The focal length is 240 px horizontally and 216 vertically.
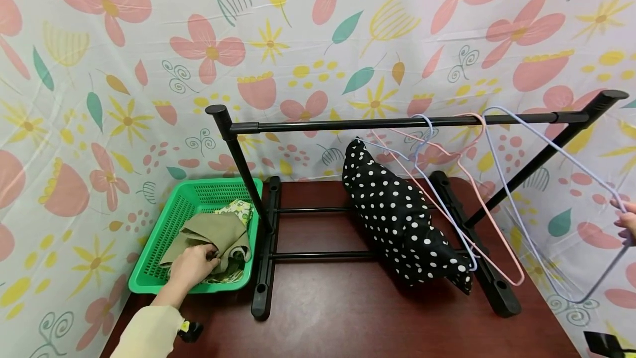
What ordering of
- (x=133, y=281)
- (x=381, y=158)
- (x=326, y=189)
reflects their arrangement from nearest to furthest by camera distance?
(x=133, y=281), (x=381, y=158), (x=326, y=189)

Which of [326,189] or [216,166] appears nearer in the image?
[216,166]

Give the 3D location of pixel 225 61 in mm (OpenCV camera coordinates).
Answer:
(-198, -276, 496)

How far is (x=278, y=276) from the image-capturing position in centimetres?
61.5

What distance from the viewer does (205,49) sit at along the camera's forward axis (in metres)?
0.480

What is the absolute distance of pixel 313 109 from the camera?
596mm

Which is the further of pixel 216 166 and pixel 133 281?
pixel 216 166

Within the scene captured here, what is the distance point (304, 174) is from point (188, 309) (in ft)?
1.706

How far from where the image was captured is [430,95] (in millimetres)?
560

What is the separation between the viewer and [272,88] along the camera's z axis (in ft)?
1.736

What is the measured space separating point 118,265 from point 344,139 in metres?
0.645

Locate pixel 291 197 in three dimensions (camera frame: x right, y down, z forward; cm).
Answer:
(-9.5, 7.2, 83.6)

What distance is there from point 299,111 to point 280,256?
42.8cm

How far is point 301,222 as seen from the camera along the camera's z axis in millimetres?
744

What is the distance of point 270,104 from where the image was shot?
1.842 feet

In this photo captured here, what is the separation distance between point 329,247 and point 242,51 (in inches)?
22.54

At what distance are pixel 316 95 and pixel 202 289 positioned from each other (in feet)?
1.792

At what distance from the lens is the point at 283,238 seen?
0.699 metres

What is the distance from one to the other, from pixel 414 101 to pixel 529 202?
1.421ft

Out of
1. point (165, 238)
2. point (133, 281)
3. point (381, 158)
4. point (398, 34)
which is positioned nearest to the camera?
point (398, 34)

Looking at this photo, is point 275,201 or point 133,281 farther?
point 275,201

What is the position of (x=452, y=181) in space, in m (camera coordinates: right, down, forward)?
(0.452, 0.009, 0.811)

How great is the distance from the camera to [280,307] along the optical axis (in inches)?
22.32
